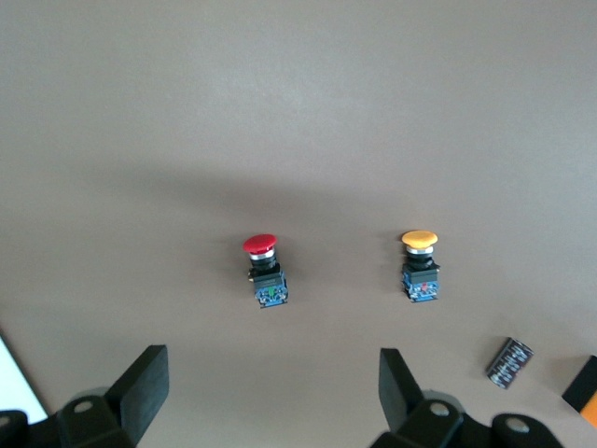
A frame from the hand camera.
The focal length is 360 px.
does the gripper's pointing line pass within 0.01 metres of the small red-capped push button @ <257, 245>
no

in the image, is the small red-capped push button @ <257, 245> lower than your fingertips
no

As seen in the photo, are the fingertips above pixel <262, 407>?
yes

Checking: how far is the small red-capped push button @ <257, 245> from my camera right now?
around 0.398 metres

